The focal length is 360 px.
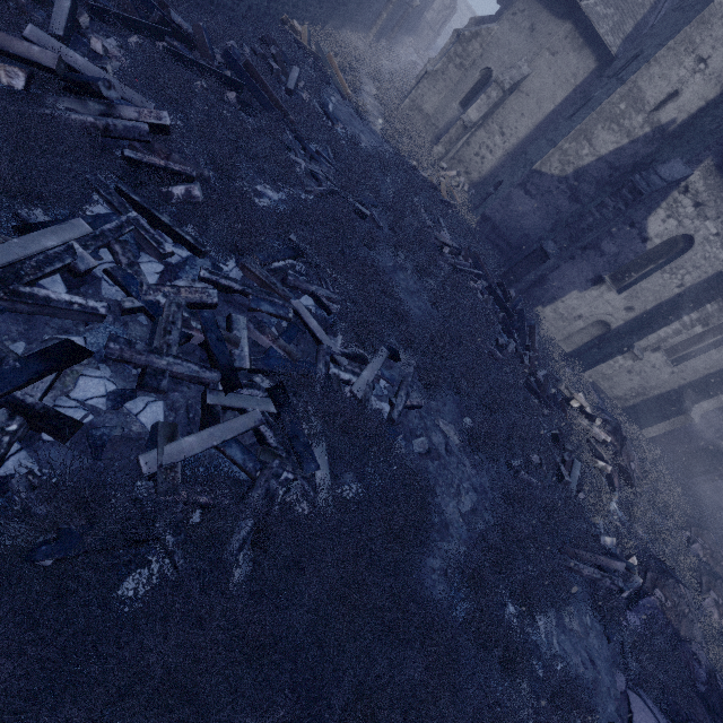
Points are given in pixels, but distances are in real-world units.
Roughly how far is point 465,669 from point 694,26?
17229 millimetres

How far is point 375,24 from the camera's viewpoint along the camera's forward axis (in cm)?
2222

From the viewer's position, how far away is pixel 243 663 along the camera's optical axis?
2910 mm

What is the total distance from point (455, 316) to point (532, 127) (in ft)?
42.3

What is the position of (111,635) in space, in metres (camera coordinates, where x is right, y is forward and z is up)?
(-1.77, 2.56, -1.94)

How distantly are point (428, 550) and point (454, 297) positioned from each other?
22.4 ft

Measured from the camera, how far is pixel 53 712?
220 centimetres

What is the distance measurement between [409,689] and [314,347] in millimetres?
4265

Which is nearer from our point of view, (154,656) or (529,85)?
(154,656)

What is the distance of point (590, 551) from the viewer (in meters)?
7.48

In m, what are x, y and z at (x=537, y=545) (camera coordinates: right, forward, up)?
(3.01, 6.19, -3.14)

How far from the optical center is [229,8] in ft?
32.3

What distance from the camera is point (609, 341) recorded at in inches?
566

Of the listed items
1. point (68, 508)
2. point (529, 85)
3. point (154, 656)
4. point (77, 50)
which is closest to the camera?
point (154, 656)

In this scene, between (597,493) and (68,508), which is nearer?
(68,508)

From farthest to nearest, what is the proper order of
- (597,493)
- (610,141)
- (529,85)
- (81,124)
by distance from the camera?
(529,85)
(610,141)
(597,493)
(81,124)

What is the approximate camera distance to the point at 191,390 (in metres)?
4.09

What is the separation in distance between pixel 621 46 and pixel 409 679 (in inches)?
826

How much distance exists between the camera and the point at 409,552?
464 centimetres

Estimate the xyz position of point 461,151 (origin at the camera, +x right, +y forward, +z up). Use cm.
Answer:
(485, 1753, 1016)

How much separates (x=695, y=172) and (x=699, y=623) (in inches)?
491

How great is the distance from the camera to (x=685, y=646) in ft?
26.0
